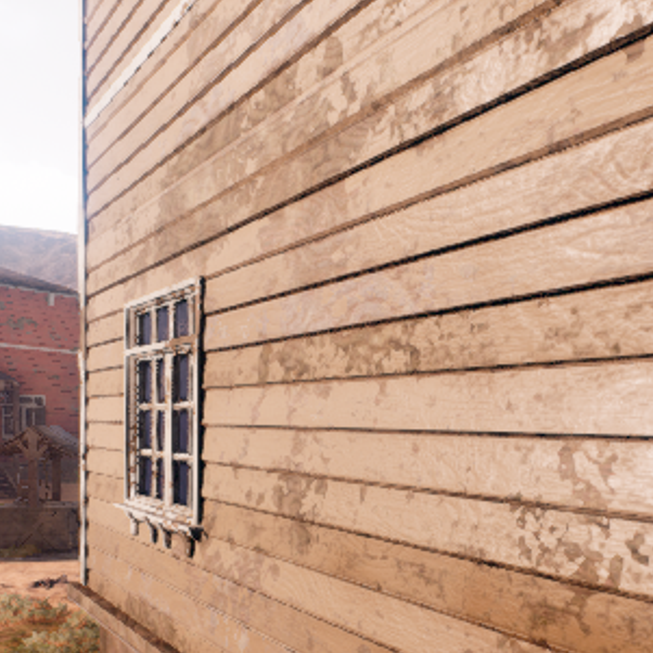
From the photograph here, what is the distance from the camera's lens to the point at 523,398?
2107 mm

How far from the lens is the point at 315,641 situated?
9.82 feet

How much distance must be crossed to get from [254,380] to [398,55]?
1665 millimetres

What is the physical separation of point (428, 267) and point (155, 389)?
3.10 meters

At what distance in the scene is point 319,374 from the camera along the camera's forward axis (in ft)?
10.4

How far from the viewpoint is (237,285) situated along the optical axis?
3.99 metres

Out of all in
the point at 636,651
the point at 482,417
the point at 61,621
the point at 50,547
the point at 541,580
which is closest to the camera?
the point at 636,651

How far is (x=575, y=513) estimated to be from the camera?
6.16ft

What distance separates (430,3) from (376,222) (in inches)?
30.6

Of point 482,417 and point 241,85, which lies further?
point 241,85

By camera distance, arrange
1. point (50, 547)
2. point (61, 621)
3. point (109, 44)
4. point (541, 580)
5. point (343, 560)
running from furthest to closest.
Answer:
point (50, 547) > point (61, 621) > point (109, 44) > point (343, 560) > point (541, 580)

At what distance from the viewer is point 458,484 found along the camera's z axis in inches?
90.5

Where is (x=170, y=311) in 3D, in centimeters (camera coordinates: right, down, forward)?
(-100, -5, 498)

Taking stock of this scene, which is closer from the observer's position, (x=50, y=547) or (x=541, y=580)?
(x=541, y=580)

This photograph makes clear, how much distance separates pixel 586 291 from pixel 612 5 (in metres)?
0.77

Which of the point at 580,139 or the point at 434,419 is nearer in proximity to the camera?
the point at 580,139

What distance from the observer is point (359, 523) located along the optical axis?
110 inches

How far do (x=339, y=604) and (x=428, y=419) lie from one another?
99 centimetres

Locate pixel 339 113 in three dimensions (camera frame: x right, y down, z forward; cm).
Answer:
(9, -86, 321)

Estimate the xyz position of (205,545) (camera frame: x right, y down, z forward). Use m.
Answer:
(-0.71, 1.32, 4.14)

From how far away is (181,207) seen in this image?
4.75 m

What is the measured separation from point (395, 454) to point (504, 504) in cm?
60

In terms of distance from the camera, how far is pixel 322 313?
10.5ft
